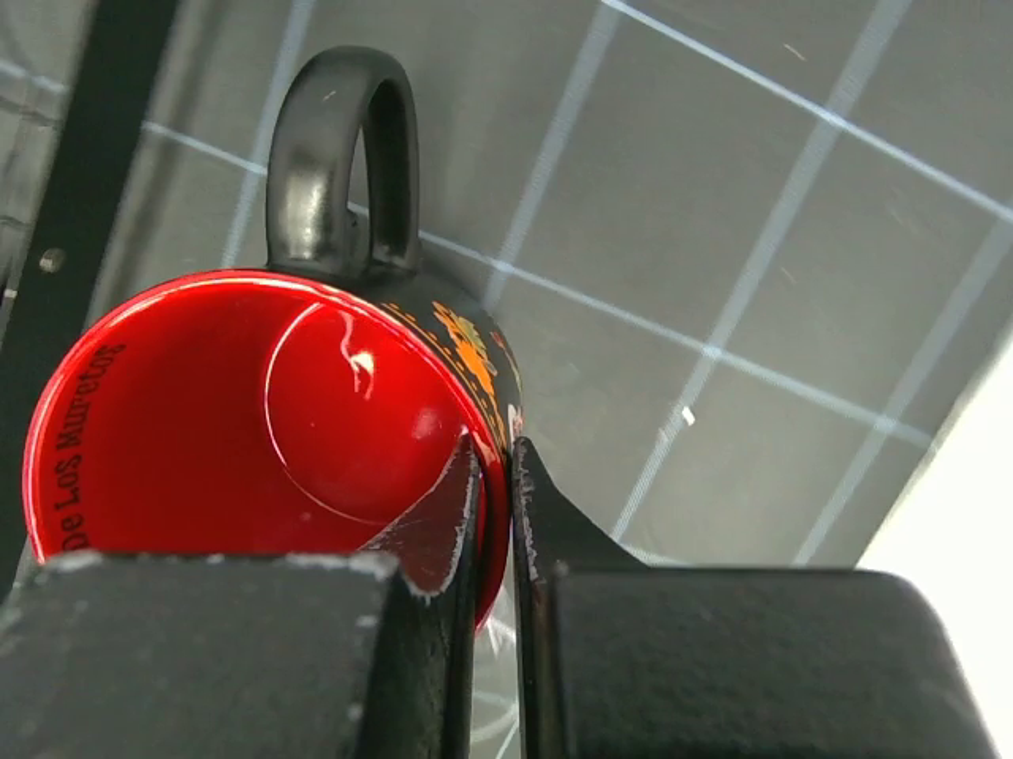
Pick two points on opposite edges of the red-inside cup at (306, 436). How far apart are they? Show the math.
Actual size ≈ 9.3 cm
Edge pixels: (40, 401), (500, 462)
Size in pixels = √((500 - 40)² + (462 - 401)²) = 464 px
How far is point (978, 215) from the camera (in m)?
0.278
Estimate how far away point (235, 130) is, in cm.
23.4
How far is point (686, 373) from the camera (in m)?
0.286
